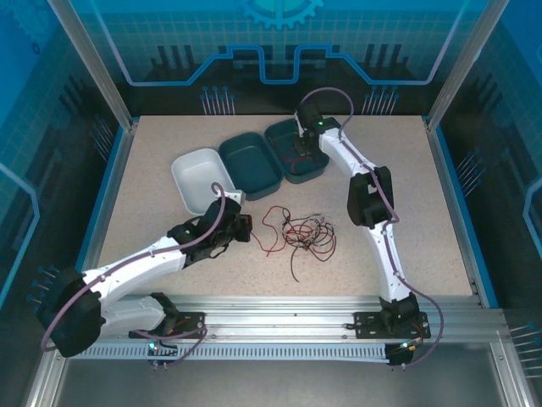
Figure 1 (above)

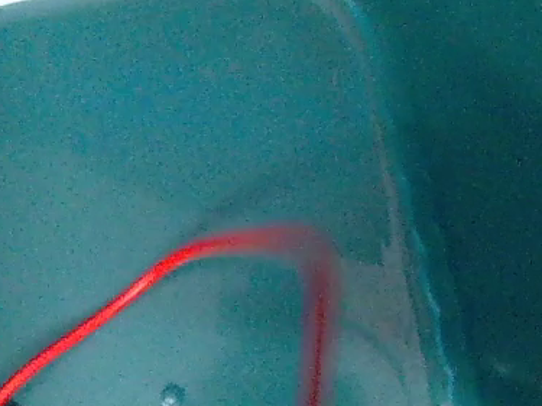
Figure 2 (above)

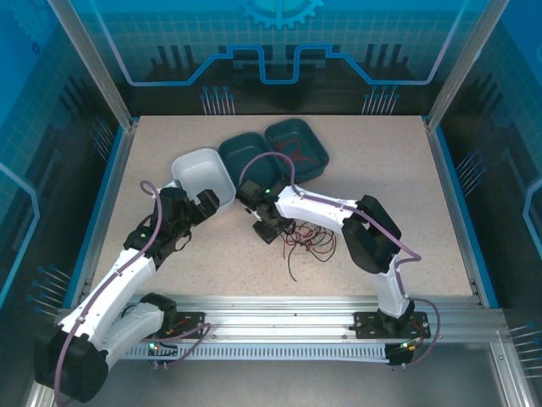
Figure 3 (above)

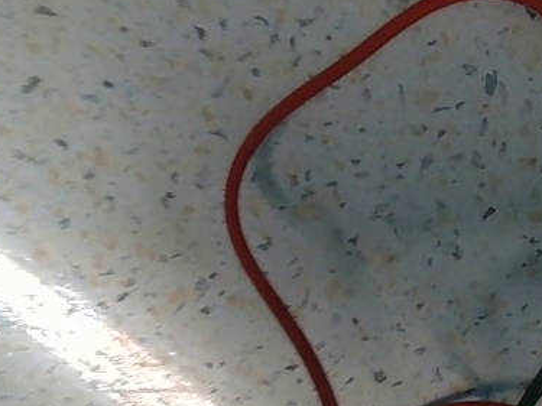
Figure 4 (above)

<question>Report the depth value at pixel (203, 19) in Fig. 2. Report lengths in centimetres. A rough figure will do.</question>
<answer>15</answer>
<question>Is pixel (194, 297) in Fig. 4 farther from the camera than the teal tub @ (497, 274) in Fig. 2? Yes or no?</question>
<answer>Yes</answer>
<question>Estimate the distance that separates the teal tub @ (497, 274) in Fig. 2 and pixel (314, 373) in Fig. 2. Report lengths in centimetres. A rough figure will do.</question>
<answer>5</answer>
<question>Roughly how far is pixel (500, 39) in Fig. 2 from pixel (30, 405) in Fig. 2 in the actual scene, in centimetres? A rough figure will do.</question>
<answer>13</answer>
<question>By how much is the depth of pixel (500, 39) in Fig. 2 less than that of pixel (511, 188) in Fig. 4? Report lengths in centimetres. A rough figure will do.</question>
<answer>3</answer>
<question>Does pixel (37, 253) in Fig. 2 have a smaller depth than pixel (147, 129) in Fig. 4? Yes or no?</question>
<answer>No</answer>
